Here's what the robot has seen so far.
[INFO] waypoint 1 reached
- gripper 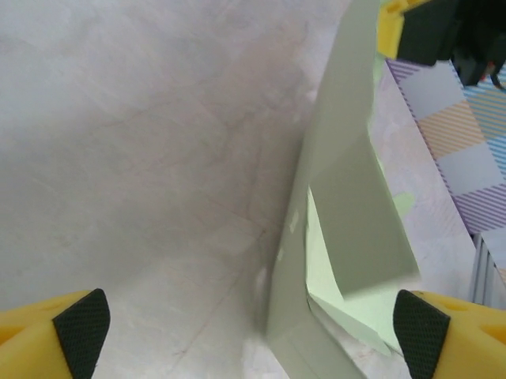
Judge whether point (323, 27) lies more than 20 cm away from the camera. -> yes
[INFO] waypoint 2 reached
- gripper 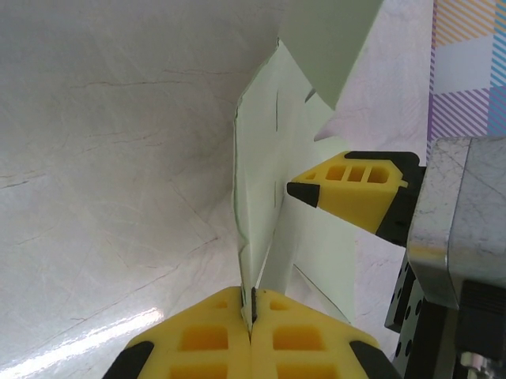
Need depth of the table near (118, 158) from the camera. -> 17 cm
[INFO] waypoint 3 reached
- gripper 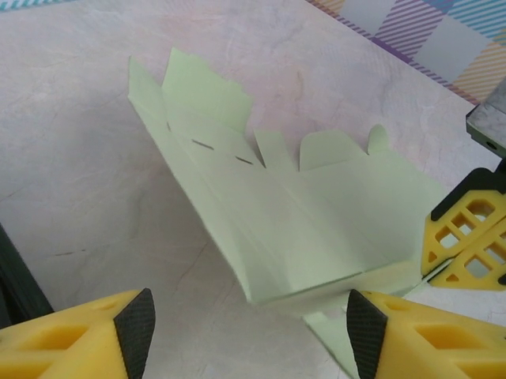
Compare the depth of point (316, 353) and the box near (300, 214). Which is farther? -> the box near (300, 214)
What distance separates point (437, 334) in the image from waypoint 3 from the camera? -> 7 cm
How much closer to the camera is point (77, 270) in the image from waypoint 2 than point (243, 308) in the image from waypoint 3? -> 4 cm
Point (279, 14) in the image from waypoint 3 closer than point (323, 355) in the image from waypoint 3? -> no
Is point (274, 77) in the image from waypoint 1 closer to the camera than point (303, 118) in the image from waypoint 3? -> yes
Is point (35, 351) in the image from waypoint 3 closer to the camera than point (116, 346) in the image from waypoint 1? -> yes
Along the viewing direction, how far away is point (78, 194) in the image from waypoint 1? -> 15 cm
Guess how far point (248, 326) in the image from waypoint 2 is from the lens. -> 7 cm
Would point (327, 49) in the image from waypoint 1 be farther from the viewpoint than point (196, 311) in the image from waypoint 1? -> yes
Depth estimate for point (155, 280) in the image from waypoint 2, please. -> 20 cm
